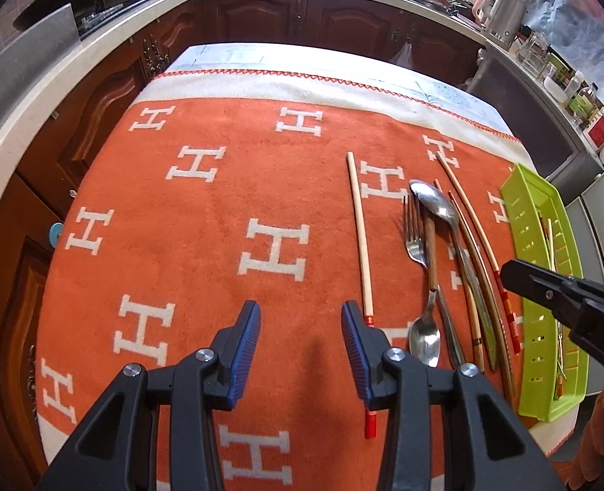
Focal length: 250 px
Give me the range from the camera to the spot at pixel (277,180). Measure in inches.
8.3 inches
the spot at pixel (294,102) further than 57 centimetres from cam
no
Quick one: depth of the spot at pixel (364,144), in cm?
24.4 centimetres
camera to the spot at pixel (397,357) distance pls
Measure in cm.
7.6 centimetres
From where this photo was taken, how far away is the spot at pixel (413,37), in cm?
63.8 centimetres
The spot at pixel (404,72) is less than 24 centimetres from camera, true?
no
